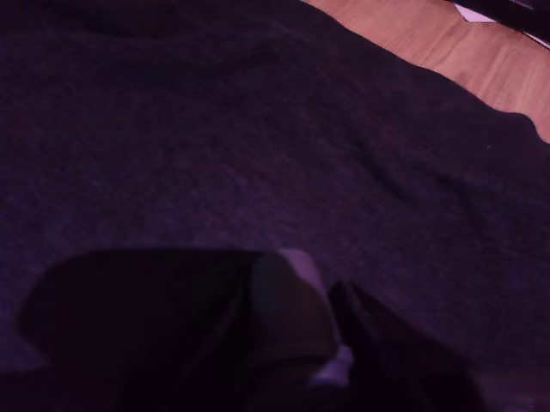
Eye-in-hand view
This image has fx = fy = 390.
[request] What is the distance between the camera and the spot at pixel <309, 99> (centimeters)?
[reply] ~17.4cm
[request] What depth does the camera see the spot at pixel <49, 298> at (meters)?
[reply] ~0.121m
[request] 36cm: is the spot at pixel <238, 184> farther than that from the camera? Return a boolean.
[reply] False
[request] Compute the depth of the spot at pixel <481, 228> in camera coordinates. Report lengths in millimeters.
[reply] ~151mm
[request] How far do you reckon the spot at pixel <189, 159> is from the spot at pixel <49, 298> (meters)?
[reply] ~0.068m
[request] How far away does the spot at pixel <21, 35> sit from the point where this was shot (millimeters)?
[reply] ~165mm
